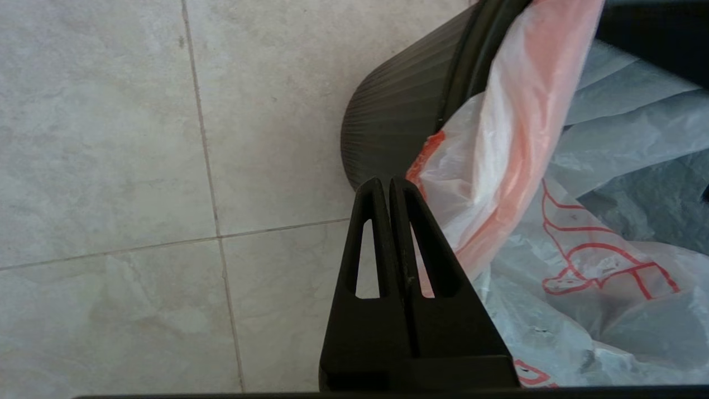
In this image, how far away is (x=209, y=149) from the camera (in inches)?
14.56

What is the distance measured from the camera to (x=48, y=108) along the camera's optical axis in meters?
0.32

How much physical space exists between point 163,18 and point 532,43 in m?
0.34

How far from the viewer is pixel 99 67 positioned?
32.7 centimetres

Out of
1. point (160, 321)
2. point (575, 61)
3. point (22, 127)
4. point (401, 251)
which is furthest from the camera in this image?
point (160, 321)

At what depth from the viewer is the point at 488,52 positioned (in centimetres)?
12.9

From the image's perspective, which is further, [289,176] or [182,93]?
[289,176]

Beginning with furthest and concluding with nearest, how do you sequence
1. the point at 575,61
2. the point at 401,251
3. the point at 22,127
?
the point at 22,127
the point at 575,61
the point at 401,251

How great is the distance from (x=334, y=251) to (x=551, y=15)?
0.35 meters

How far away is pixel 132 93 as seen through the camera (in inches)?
13.34

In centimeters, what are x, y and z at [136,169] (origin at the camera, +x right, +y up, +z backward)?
(-21.3, 2.9, -35.2)

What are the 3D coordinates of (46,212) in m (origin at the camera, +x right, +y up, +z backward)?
(-0.288, -0.012, -0.335)

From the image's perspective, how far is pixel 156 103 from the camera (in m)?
0.35

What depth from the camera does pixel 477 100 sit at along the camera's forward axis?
126mm

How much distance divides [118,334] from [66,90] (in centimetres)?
24.4

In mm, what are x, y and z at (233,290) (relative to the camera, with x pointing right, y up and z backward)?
(-137, -102, -404)

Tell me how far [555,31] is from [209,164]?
1.102ft

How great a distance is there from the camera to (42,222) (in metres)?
0.34

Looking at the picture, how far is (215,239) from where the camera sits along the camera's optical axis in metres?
0.39

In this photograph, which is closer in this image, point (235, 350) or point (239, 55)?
point (239, 55)

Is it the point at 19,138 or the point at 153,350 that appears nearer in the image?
the point at 19,138

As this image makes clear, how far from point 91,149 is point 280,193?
7.12 inches

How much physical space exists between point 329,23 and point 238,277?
0.29 metres
